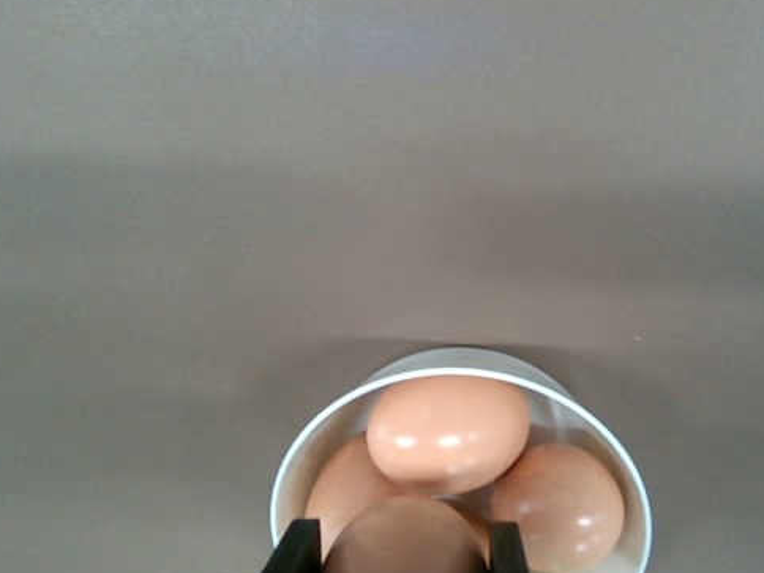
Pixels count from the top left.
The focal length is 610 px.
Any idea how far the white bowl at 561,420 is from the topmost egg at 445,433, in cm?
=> About 4.7cm apart.
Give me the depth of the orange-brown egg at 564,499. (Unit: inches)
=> It's about 7.2in away.
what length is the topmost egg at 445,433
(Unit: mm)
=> 49mm.
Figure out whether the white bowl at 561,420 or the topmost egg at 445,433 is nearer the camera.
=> Pretty sure it's the topmost egg.
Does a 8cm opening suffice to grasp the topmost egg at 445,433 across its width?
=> yes
